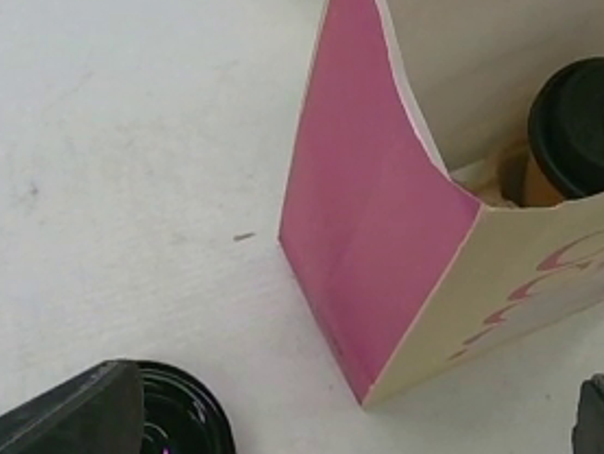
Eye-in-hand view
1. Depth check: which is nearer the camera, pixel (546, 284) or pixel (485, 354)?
pixel (546, 284)
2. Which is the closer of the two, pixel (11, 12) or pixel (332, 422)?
pixel (332, 422)
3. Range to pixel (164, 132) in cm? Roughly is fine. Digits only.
53
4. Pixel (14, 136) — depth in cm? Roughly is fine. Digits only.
53
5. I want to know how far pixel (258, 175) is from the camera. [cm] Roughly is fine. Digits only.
52
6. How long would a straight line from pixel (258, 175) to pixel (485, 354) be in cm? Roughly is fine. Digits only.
17
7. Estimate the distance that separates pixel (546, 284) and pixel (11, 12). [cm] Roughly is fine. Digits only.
41
